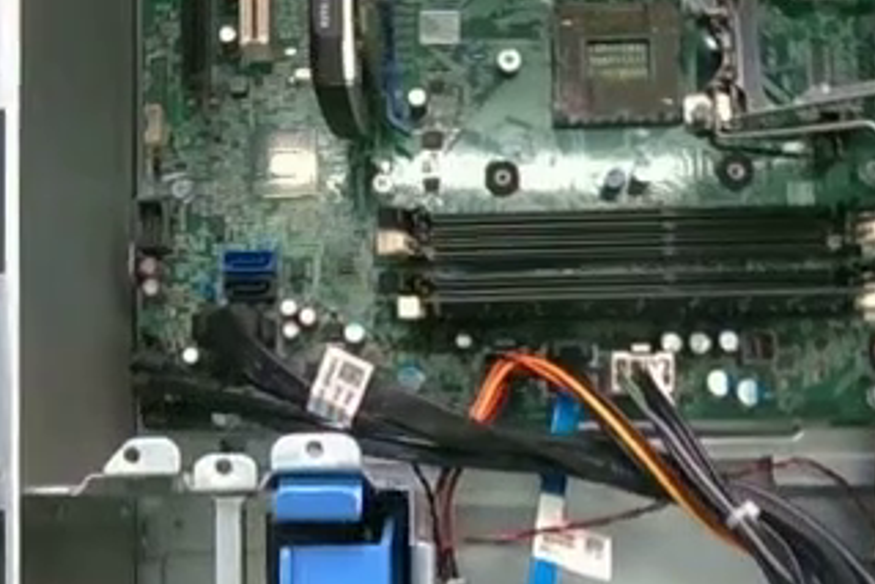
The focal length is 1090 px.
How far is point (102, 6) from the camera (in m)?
0.312
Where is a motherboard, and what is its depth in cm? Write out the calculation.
Location: (453, 45)
Endpoints: (141, 101), (832, 101)
Size in the image = 832 − 141 = 691 px
True size ≈ 22.0 cm
Depth = focal length × true size / size in the image = 1090 × 22.0 / 691 = 34.7 cm
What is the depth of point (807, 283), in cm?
33.1
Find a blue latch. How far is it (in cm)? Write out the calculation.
Location: (333, 574)
Endpoints: (278, 579), (396, 579)
Size in the image = 396 − 278 = 118 px
True size ≈ 2.3 cm
Depth = focal length × true size / size in the image = 1090 × 2.3 / 118 = 21.2 cm
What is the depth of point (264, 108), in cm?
35.9
